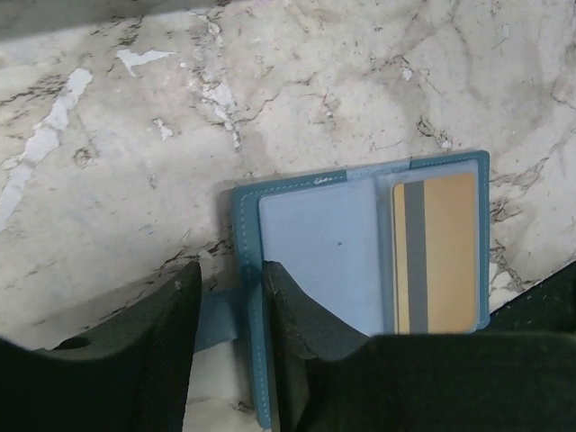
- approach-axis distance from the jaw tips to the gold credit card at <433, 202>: 4.8 cm
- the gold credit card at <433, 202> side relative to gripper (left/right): right
